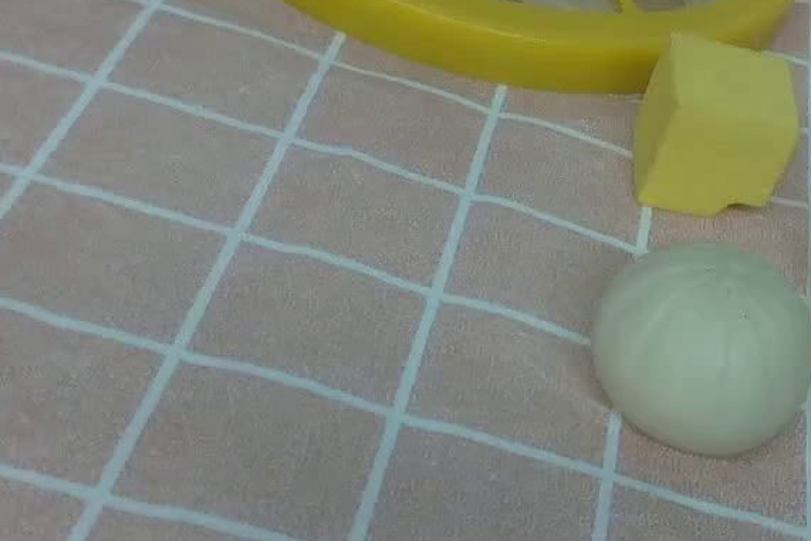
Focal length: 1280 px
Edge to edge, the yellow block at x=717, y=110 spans 4.3 cm.
